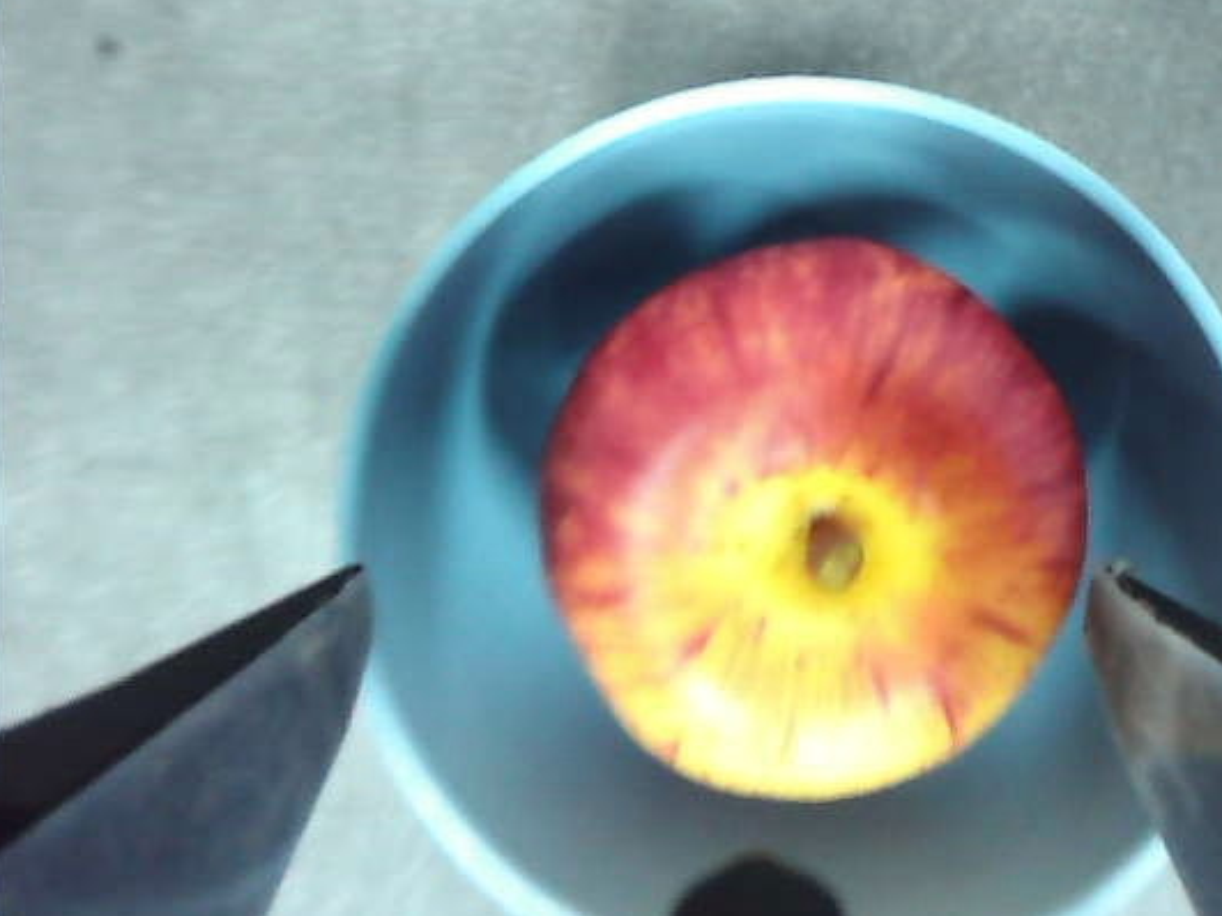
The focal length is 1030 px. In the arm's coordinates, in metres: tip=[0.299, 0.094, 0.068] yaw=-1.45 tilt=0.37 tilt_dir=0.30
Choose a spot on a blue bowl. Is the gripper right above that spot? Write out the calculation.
Blue bowl: pixel (946, 843)
Where the gripper would land: (742, 592)
Offset right in the picture ≈ 0.022 m
Offset up in the picture ≈ -0.016 m
Picture right, in the arm's axes = (cos(yaw), sin(yaw)) = (cos(-1.45), sin(-1.45)) = (0.121, -0.993)
Picture up, in the arm's axes = (-sin(yaw), cos(yaw)) = (0.993, 0.121)
Move = offset right * picture right + offset up * picture up = 0.022 * (0.121, -0.993) + (-0.016) * (0.993, 0.121) = (-0.013, -0.024) m
New position = tip + move = (0.299, 0.094) + (-0.013, -0.024) = (0.286, 0.070) m
Length of the move = sqrt((-0.013)^2 + (-0.024)^2) = 0.027 m
Lined up (within 0.02 m)? 0.027 >= 0.02, so no
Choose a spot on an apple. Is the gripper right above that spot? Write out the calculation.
Apple: pixel (813, 498)
Where the gripper would land: (742, 592)
Offset right in the picture ≈ 0.009 m
Offset up in the picture ≈ 0.014 m
Picture right, in the arm's axes = (cos(yaw), sin(yaw)) = (cos(-1.45), sin(-1.45)) = (0.121, -0.993)
Picture up, in the arm's axes = (-sin(yaw), cos(yaw)) = (0.993, 0.121)
Move = offset right * picture right + offset up * picture up = 0.009 * (0.121, -0.993) + 0.014 * (0.993, 0.121) = (0.015, -0.007) m
New position = tip + move = (0.299, 0.094) + (0.015, -0.007) = (0.314, 0.087) m
Length of the move = sqrt(0.015^2 + (-0.007)^2) = 0.017 m
Lined up (within 0.02 m)? 0.017 < 0.02, so yes
